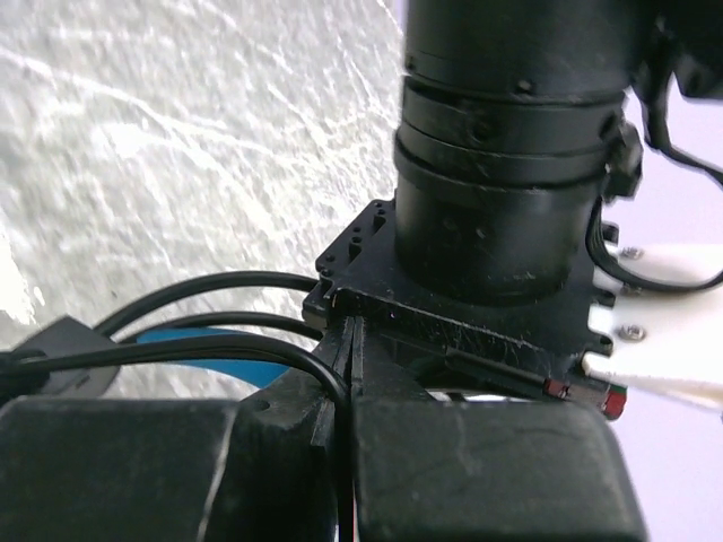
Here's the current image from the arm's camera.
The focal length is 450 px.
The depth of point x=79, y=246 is 30 centimetres.
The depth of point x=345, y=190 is 53 centimetres.
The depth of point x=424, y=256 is 13 centimetres.
